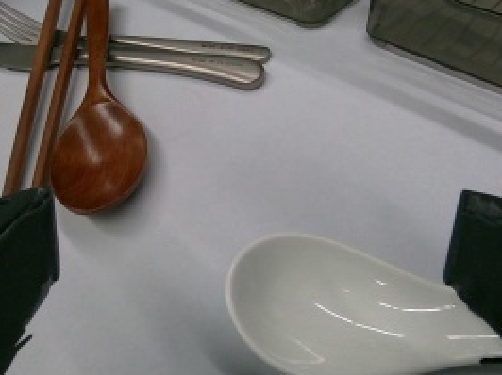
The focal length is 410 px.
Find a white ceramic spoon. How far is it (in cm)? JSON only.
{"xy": [344, 321], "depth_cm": 11.8}
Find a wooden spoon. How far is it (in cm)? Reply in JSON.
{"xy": [99, 157], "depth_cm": 16.8}
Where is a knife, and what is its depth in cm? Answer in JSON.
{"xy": [233, 70], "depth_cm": 20.6}
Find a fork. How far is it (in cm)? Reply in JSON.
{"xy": [16, 25], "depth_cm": 28.8}
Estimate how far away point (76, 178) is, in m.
0.165
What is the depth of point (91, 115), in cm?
18.5
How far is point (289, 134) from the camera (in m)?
0.177
